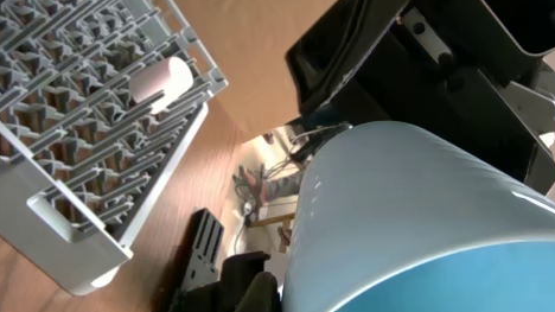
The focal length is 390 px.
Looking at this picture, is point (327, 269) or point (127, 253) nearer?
point (327, 269)

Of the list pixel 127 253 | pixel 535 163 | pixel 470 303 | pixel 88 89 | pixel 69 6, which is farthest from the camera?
pixel 88 89

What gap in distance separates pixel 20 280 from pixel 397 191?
446mm

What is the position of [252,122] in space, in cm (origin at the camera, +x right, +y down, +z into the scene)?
(-6.5, -8.5, 99.2)

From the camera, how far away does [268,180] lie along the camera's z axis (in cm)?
295.6

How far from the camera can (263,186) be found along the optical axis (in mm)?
2870

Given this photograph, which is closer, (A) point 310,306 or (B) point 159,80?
(A) point 310,306

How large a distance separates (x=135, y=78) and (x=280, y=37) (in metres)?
0.366

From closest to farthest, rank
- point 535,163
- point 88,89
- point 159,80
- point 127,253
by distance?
1. point 535,163
2. point 127,253
3. point 88,89
4. point 159,80

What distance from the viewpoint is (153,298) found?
53.9 centimetres

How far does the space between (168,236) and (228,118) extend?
0.431 m

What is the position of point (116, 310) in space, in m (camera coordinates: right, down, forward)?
(-0.200, 0.192, 0.480)

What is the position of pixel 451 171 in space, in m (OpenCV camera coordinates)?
(0.038, 0.003, 0.083)

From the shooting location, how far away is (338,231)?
0.075 meters

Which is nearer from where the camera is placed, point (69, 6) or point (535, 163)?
point (535, 163)

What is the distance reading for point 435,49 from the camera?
182mm

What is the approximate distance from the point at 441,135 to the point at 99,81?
0.547 m

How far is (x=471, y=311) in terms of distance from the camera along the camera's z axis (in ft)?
0.359

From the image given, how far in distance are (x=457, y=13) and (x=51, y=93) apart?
509 mm

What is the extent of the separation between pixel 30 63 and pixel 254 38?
0.487 metres

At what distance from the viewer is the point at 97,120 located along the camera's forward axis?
54.9 centimetres

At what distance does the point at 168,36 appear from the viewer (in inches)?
29.37

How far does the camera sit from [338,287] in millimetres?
62
